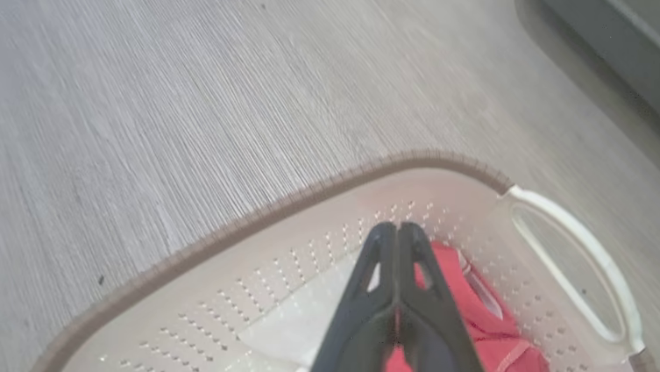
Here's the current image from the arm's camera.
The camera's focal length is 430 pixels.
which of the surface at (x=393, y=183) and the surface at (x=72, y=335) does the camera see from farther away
surface at (x=393, y=183)
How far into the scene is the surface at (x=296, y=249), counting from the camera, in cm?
29.6
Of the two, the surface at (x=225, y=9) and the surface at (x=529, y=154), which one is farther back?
surface at (x=225, y=9)
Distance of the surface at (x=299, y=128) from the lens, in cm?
46.6
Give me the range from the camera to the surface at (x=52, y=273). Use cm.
40.9
